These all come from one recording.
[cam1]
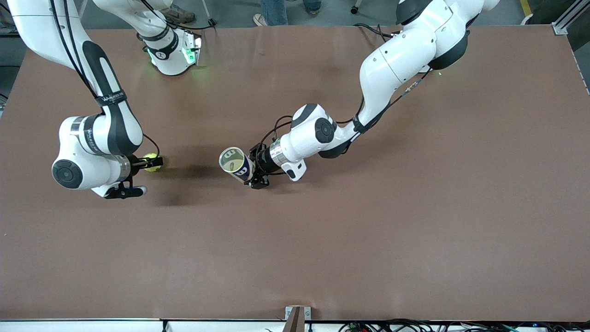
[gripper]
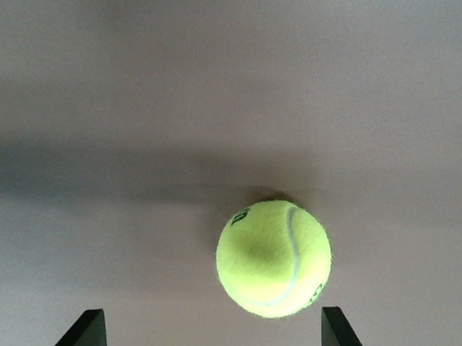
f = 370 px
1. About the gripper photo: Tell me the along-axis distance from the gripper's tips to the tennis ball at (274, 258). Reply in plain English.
The approach depth from the fingertips to the tennis ball at (274, 258) is about 2.5 cm.
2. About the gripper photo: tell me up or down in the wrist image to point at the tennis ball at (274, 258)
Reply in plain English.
In the camera picture, the vertical way to aim at the tennis ball at (274, 258) is up.
